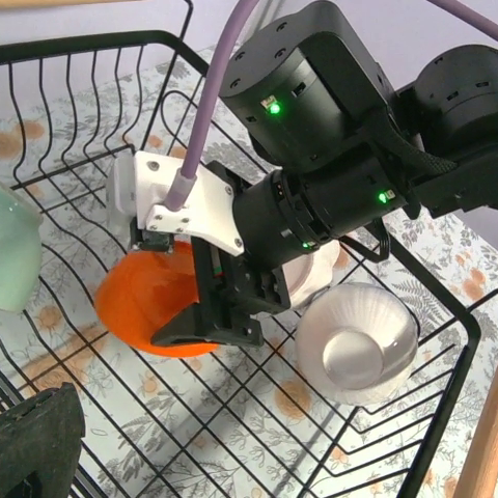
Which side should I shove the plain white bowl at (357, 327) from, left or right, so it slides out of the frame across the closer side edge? Left
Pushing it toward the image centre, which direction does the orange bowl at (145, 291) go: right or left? Right
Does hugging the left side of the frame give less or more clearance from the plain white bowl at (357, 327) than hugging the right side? More
